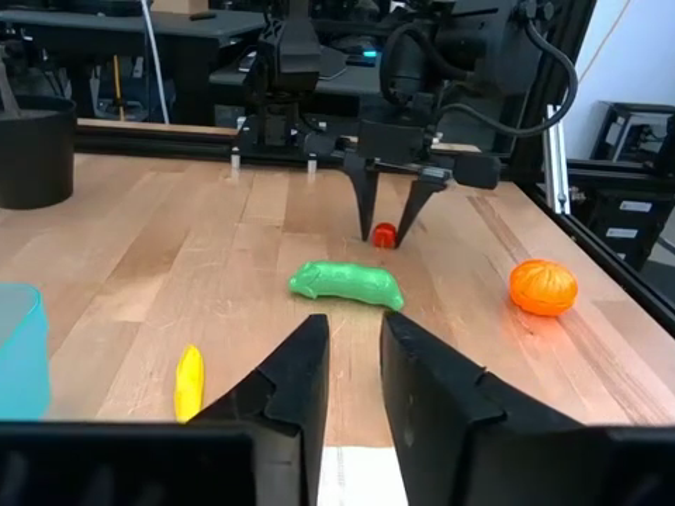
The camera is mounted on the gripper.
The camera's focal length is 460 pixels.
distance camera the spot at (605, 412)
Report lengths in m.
0.305 m

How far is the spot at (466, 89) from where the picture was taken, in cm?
40.9 cm

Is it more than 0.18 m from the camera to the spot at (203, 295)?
yes

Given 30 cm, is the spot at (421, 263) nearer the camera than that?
no

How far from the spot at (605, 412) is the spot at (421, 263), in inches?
7.9 in

